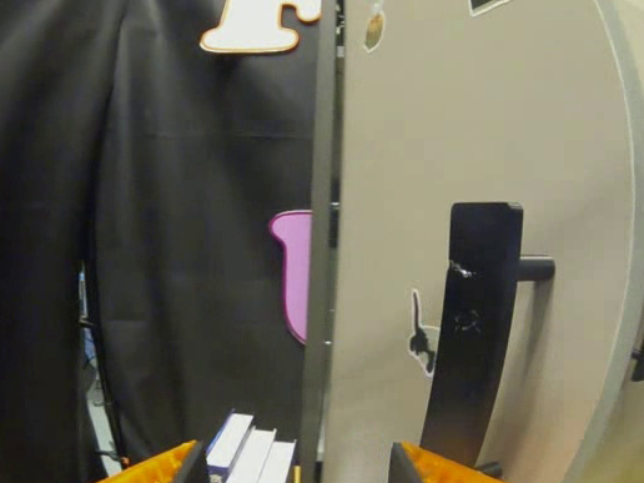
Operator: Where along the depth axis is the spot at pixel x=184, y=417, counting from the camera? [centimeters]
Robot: 71.8
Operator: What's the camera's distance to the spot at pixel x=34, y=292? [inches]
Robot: 18.6
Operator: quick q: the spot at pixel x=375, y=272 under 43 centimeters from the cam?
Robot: Yes
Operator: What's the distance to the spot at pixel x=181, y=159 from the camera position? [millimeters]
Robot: 681
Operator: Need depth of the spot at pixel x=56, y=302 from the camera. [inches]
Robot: 20.6
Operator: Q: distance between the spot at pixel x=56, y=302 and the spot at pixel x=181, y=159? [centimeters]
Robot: 35.9
